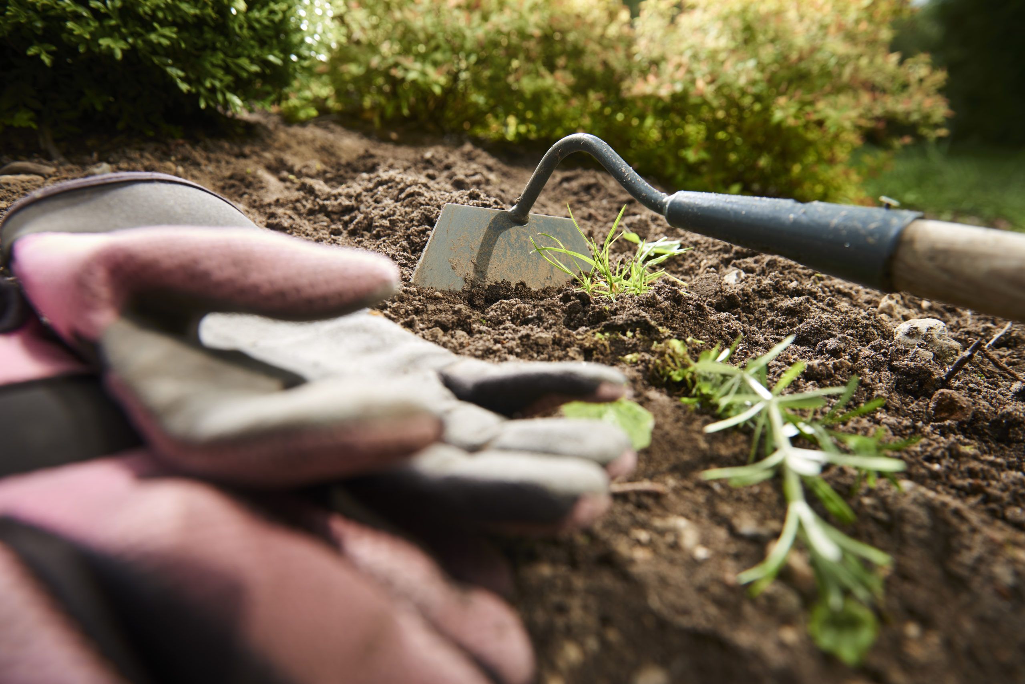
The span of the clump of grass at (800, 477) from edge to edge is 81 millimetres.
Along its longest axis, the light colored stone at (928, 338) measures 41 millimetres.
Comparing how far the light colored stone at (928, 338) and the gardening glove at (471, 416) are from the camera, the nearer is the gardening glove.
